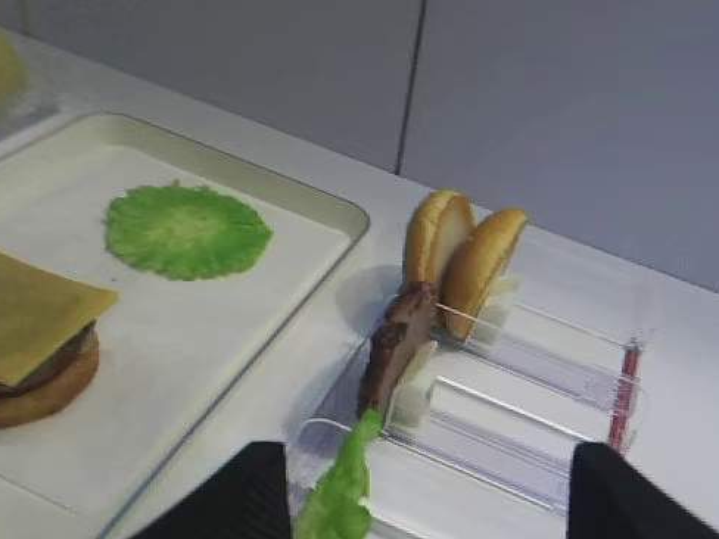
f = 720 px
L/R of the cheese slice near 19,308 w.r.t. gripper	left
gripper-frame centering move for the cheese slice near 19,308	left by 22.2 cm, down by 6.6 cm
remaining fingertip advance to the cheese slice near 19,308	26.6 cm
